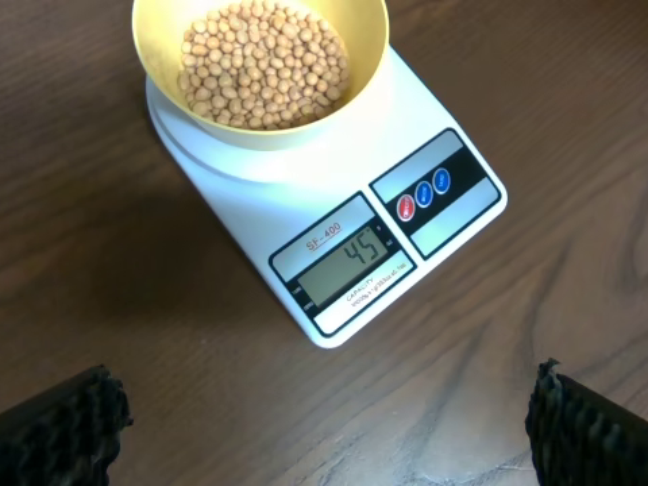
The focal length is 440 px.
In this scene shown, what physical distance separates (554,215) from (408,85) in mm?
128

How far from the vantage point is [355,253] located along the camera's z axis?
24.5 cm

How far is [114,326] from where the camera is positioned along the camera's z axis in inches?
9.55

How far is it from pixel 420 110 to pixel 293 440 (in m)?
0.206

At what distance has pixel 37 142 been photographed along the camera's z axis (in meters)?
0.264

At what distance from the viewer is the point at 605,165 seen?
0.298m

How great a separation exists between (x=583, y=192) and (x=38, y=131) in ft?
1.151

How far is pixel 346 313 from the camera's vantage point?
0.238 metres

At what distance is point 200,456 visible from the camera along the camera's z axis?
0.231 meters

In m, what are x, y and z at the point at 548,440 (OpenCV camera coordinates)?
(0.049, 0.043, 0.093)

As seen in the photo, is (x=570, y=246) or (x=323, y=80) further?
(x=570, y=246)

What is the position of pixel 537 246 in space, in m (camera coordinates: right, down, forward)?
(0.138, 0.002, 0.278)

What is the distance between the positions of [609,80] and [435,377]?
0.835 feet

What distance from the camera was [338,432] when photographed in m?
0.240

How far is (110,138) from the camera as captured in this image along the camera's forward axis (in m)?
0.269

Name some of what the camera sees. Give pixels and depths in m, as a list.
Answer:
- yellow bowl (155,61): 0.203 m
- digital kitchen scale (234,172): 0.232 m

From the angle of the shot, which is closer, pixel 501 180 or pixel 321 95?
pixel 321 95

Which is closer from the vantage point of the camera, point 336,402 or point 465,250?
point 336,402
